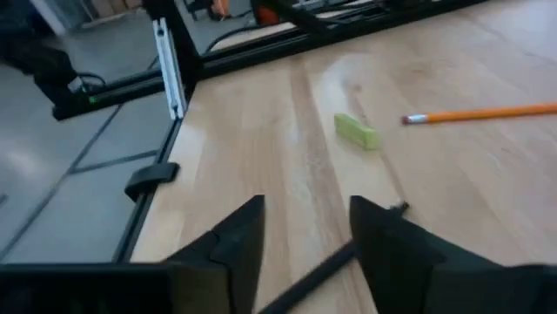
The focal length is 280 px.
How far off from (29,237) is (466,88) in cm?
213.5

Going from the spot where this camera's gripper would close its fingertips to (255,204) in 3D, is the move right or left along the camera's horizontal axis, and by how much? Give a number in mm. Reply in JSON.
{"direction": "left", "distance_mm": 19}

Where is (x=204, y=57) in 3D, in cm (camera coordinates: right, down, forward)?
(-13.1, -17.8, 49.3)

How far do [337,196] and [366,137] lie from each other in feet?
0.207

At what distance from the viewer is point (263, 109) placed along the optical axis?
14.09 inches

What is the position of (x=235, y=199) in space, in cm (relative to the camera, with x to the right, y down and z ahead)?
(-4.0, 3.7, 25.6)

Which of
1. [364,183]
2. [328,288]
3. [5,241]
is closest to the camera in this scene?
[328,288]

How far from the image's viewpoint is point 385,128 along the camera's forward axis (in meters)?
0.272

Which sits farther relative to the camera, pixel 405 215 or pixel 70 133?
pixel 70 133

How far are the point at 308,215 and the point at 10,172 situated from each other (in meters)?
2.994

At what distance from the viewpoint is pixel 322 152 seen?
0.890 ft

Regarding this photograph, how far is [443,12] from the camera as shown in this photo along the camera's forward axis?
426 mm

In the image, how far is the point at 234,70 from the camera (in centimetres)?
47.2

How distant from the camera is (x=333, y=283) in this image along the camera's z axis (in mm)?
179

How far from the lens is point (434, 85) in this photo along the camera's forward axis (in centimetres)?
30.2

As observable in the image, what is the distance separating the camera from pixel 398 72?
0.338m

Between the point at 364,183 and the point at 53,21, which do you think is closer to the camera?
the point at 364,183

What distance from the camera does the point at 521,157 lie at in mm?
210

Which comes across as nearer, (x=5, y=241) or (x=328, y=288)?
(x=328, y=288)

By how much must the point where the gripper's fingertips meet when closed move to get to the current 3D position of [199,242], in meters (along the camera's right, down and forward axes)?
(-0.030, 0.002, -0.041)

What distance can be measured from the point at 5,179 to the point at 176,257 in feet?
9.858

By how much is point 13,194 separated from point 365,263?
2.710m

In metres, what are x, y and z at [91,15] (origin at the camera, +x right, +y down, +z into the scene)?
(-3.391, -2.579, 5.031)

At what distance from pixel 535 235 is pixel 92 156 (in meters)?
2.470

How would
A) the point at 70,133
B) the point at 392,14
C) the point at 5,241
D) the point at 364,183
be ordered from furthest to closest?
the point at 70,133
the point at 5,241
the point at 392,14
the point at 364,183

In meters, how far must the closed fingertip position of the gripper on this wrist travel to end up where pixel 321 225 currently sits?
0.110

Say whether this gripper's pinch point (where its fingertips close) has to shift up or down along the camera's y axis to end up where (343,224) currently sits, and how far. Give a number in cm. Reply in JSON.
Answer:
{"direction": "down", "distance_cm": 3.0}
